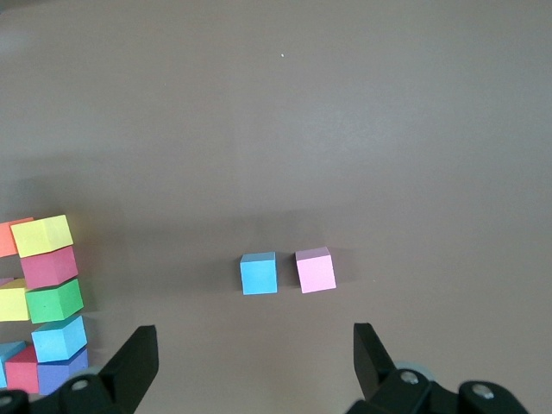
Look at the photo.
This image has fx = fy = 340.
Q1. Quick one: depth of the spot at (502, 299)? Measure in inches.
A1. Approximately 25 in.

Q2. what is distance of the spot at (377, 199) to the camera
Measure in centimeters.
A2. About 62 cm.

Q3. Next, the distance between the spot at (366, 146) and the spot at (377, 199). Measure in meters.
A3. I get 0.10 m.

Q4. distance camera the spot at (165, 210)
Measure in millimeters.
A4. 639 mm, roughly.

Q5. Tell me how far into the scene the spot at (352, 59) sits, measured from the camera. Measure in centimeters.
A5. The spot at (352, 59) sits about 59 cm away.

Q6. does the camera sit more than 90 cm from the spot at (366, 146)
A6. No

